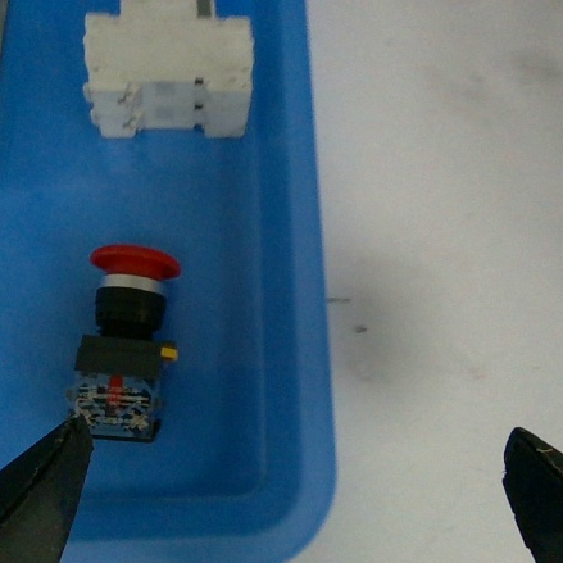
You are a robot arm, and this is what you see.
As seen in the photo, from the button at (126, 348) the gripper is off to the right.
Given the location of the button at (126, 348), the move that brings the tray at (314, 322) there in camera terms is 7.5 cm to the left, 1.0 cm down and 1.7 cm back.
